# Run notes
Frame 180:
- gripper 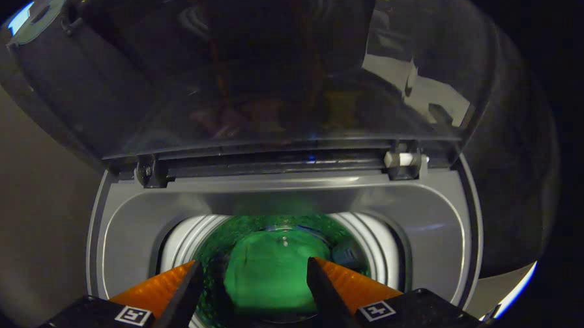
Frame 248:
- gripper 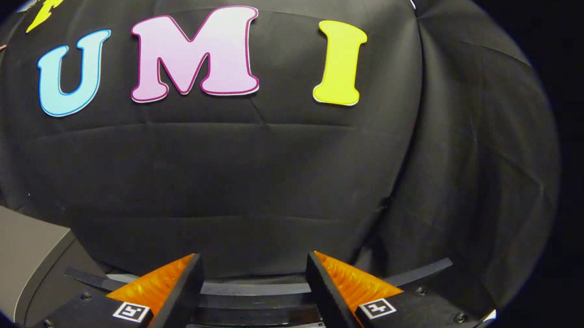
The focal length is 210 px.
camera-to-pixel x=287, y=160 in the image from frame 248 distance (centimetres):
60.9
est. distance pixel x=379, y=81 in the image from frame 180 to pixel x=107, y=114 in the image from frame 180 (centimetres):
19.1
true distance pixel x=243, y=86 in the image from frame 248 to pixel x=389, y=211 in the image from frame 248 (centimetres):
72.7
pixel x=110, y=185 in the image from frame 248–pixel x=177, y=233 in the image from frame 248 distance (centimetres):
29.6
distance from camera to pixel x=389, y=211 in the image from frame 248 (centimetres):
77.5
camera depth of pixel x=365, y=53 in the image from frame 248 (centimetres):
52.7
